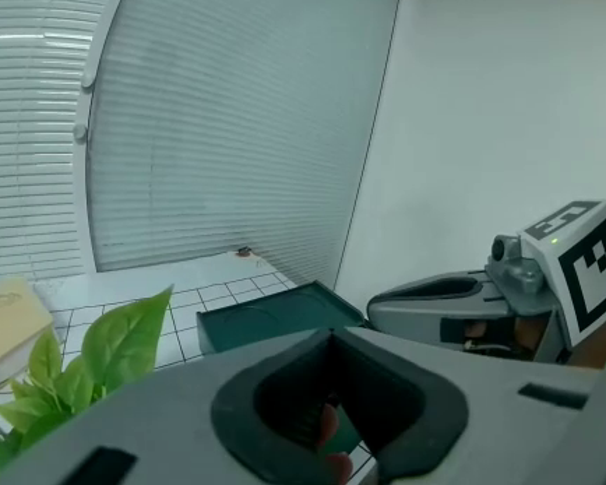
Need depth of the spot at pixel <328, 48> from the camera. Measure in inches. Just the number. 23.2
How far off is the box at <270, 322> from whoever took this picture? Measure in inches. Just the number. 12.7
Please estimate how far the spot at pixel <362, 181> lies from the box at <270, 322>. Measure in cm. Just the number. 87.5
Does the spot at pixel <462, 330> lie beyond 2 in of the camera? Yes
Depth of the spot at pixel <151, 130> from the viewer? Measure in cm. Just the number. 40.4
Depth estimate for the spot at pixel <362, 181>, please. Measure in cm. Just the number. 99.9
